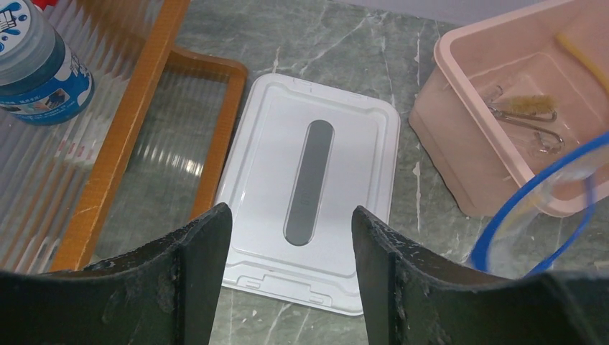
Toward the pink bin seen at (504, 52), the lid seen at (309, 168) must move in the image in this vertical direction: up.
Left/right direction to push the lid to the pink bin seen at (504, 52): right.
